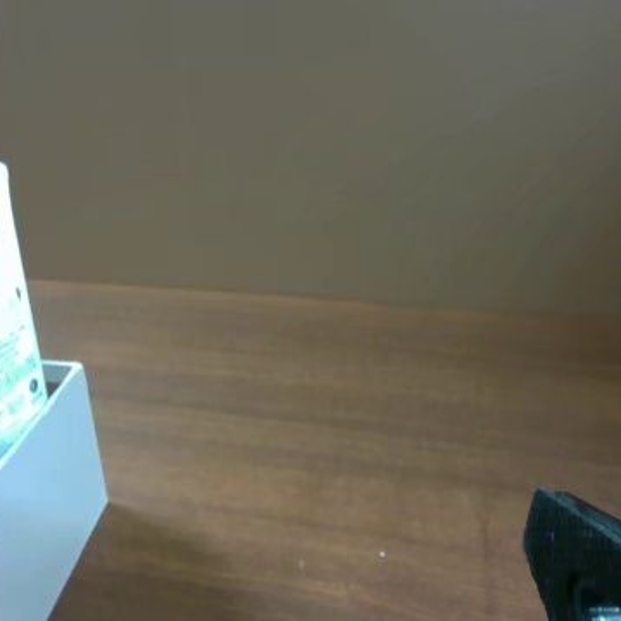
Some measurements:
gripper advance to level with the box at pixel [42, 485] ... 0.136 m
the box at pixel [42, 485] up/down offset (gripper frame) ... 0.117 m down
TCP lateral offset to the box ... 0.112 m to the left
